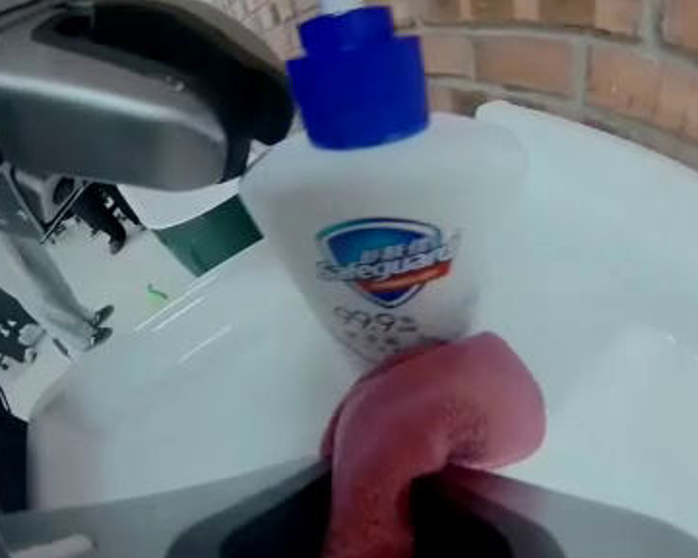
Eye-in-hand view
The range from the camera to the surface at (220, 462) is 12.9cm.
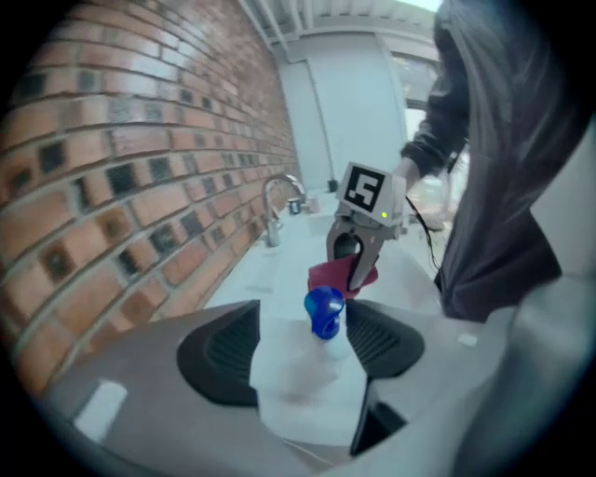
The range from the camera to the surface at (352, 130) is 136.4cm.
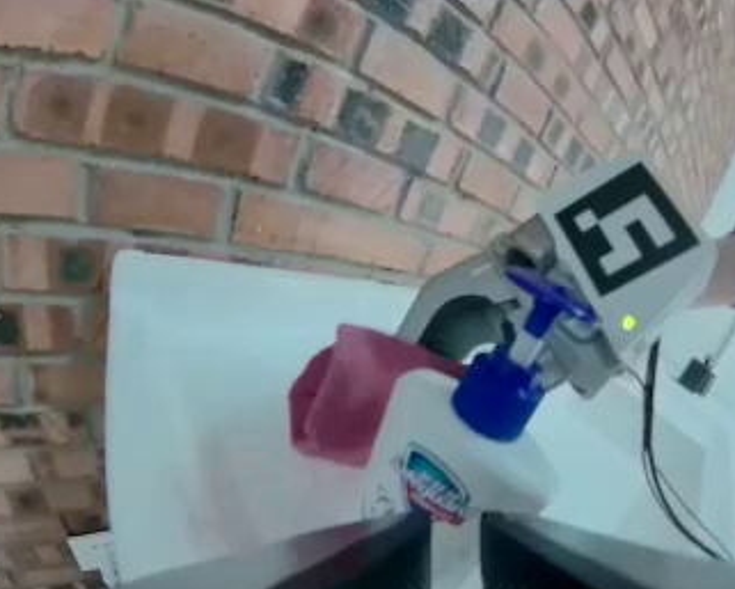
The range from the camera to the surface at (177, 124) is 26.6cm.
